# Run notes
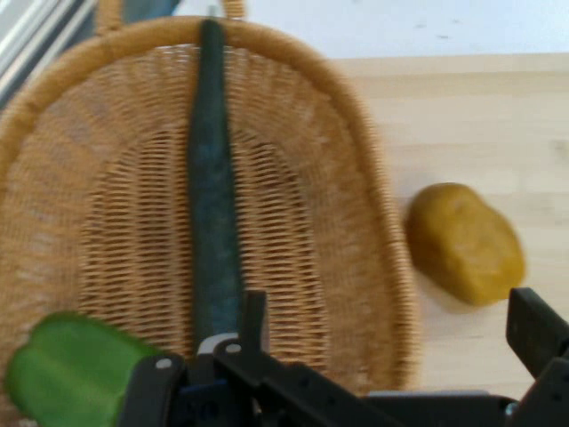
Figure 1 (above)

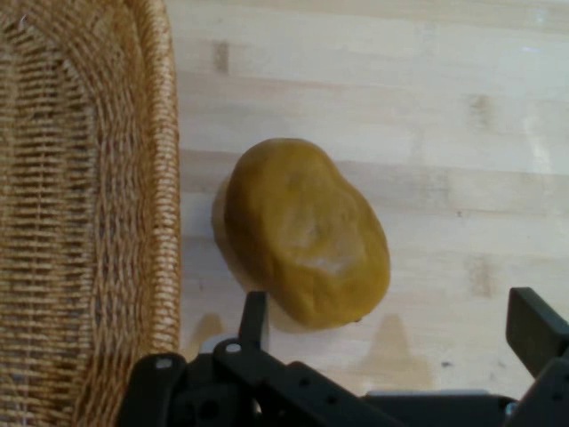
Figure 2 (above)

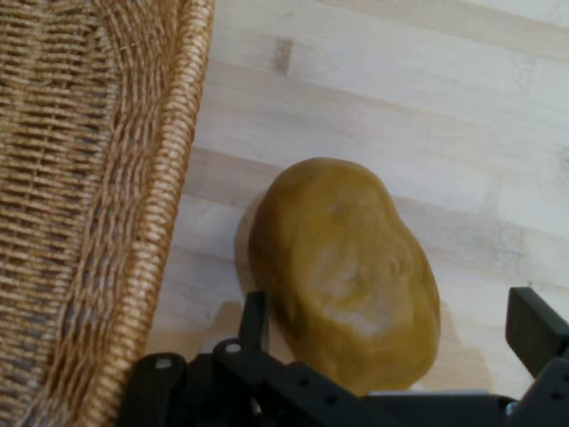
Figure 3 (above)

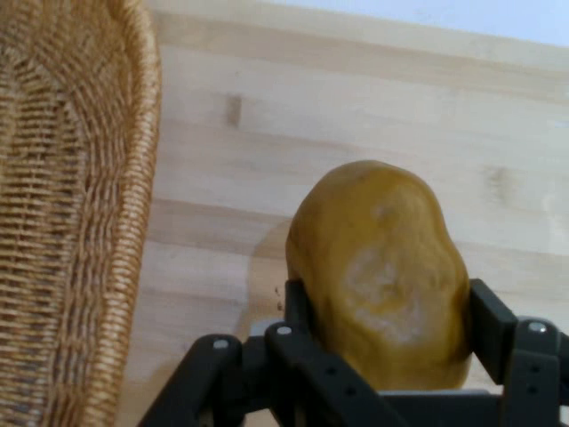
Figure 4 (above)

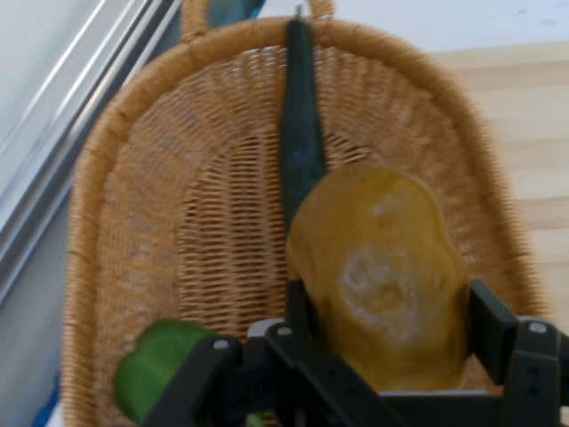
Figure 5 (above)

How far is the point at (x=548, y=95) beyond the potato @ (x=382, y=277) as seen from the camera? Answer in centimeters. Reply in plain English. The point at (x=548, y=95) is more remote from the camera than the potato @ (x=382, y=277) by 26.9 cm.
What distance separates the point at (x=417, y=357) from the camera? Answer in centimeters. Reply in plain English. The depth at the point at (x=417, y=357) is 14.9 cm.
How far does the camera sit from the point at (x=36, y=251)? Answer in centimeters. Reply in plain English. The distance from the camera to the point at (x=36, y=251) comes out to 43.1 cm.
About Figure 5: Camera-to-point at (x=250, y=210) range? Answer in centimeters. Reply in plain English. The point at (x=250, y=210) is at a depth of 40.2 cm.
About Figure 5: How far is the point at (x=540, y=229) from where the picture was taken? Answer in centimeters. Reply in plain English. The distance from the camera to the point at (x=540, y=229) comes out to 37.5 cm.
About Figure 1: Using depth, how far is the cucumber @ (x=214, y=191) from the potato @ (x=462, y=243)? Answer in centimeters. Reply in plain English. From the cucumber @ (x=214, y=191) to the potato @ (x=462, y=243) it is 16.7 cm.
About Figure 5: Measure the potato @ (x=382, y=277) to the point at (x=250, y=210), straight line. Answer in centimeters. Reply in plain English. The distance of the potato @ (x=382, y=277) from the point at (x=250, y=210) is about 25.5 cm.
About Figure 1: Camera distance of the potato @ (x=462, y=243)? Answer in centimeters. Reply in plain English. From where the picture was taken, the potato @ (x=462, y=243) is about 35.4 cm away.
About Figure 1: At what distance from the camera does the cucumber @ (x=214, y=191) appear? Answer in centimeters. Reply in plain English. The camera sees the cucumber @ (x=214, y=191) at a depth of 36.0 cm.
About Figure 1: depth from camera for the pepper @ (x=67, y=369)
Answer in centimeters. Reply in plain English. Relative to the camera, the pepper @ (x=67, y=369) sits at a depth of 32.0 cm.
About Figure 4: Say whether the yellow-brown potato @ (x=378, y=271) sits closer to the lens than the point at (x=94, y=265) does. yep
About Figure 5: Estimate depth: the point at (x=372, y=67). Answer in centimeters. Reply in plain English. The distance between the lens and the point at (x=372, y=67) is 39.3 cm.
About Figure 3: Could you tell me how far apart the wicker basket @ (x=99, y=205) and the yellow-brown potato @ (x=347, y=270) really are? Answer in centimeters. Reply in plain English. The real-world distance between the wicker basket @ (x=99, y=205) and the yellow-brown potato @ (x=347, y=270) is approximately 11.2 cm.
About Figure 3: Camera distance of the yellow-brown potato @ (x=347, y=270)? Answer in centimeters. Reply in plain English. Seen from the camera, the yellow-brown potato @ (x=347, y=270) lies at a depth of 18.3 cm.
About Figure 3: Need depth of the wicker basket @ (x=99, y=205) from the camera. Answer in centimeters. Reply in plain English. The depth of the wicker basket @ (x=99, y=205) is 22.8 cm.
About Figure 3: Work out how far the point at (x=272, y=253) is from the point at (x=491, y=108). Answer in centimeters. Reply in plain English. The distance of the point at (x=272, y=253) from the point at (x=491, y=108) is about 14.5 cm.
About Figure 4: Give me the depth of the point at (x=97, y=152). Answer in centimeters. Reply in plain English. The point at (x=97, y=152) sits 28.0 cm from the camera.
